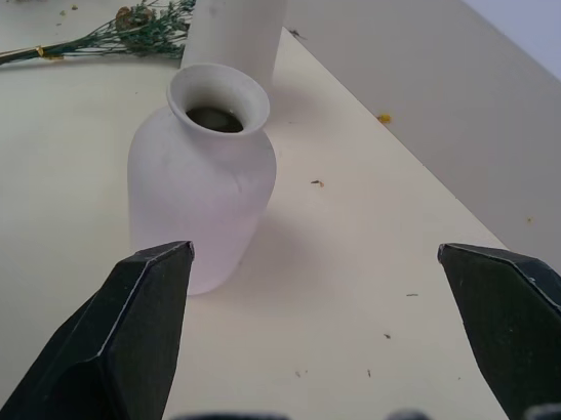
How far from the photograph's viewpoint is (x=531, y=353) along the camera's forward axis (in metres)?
0.069

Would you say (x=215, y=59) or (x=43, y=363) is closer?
(x=43, y=363)

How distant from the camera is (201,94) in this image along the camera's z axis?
0.192 metres

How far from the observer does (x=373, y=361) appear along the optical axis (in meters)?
0.263

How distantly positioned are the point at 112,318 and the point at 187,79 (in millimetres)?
143

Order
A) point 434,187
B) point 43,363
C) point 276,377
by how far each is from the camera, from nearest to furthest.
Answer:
point 43,363, point 276,377, point 434,187

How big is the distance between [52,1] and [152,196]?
30.6 cm

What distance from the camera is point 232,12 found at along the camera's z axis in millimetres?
280

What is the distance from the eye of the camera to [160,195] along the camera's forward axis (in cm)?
19.0

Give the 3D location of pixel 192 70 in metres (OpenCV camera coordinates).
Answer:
(-0.040, -0.064, 0.185)

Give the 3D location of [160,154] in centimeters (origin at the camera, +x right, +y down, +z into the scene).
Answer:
(-5.4, -2.5, 18.3)

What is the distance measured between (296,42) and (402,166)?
0.634 ft

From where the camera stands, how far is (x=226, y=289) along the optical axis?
0.265 meters

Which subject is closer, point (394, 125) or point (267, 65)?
point (267, 65)

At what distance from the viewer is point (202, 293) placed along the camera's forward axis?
258mm

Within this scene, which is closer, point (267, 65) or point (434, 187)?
point (267, 65)

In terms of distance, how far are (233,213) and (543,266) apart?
0.139m

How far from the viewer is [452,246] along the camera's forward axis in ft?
0.331

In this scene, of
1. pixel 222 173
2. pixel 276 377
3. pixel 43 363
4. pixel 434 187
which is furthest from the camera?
pixel 434 187

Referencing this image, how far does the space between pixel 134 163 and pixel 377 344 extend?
19.2 cm

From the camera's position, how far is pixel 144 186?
19.5cm

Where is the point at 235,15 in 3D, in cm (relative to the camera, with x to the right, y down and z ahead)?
(-3.1, -13.4, 28.0)
